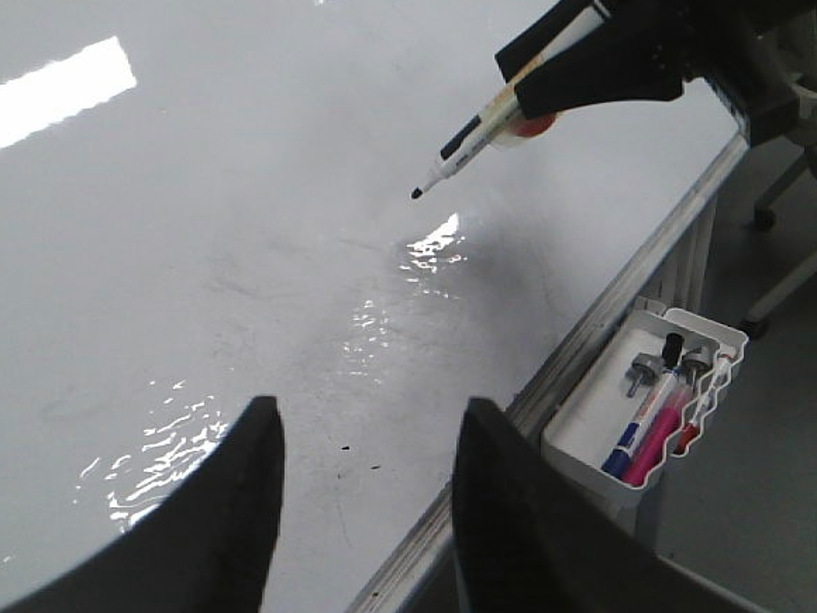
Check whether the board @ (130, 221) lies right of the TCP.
no
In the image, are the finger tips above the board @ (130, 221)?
no
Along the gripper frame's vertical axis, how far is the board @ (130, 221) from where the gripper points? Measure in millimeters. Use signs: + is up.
-34
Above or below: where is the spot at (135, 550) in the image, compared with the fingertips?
below
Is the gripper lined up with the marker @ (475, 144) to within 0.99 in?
no
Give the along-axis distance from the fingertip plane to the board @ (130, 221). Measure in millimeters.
222
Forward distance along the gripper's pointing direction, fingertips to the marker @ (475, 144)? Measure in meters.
0.261
